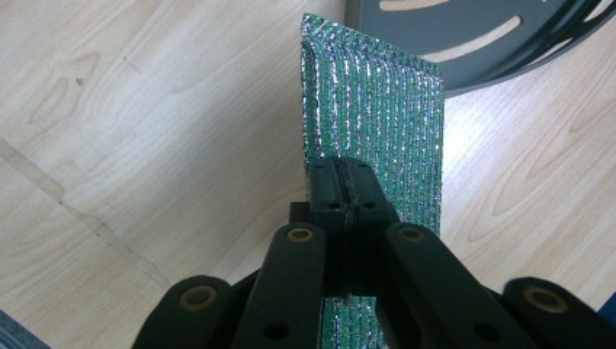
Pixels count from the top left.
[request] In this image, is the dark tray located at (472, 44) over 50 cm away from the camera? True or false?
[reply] false
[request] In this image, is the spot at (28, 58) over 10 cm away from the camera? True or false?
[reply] true
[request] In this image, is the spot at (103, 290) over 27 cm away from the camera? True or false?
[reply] false
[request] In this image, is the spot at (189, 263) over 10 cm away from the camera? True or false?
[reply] true
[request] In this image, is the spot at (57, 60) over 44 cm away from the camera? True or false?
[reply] false
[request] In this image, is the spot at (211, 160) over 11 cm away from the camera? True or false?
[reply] true
